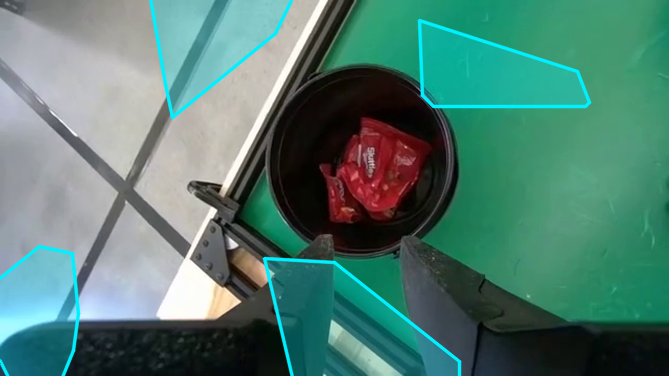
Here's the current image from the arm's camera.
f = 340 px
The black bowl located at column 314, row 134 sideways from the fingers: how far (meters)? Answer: From here, 0.033 meters left.
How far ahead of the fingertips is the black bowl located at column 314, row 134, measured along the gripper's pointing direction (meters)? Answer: It's 0.221 meters.
